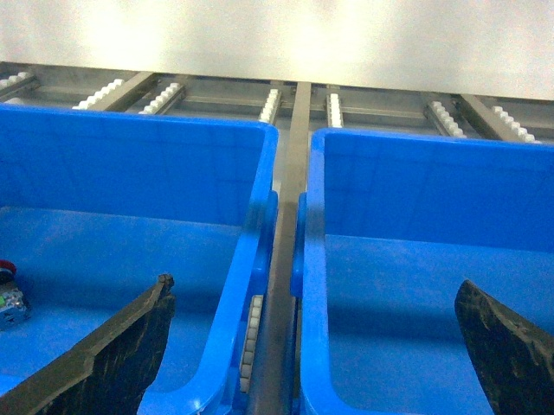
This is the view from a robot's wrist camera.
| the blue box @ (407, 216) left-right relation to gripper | right |
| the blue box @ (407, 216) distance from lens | 47 cm |
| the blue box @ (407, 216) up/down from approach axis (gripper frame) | down: 16 cm |
